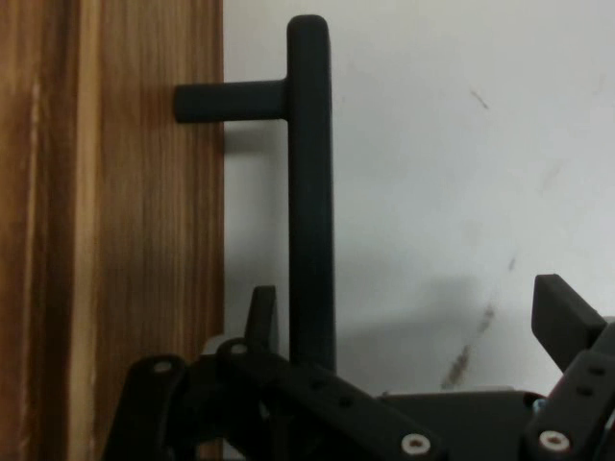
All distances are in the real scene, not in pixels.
d(point (468, 24), point (580, 115)) - 5.6 cm
depth reading for point (480, 195) - 22.3 cm
Euclidean distance point (480, 195) to point (485, 84) - 4.4 cm
point (380, 130) camera distance - 23.0 cm
point (580, 115) depth from viewpoint - 22.2 cm
sensor-to-point (493, 124) distance - 22.5 cm
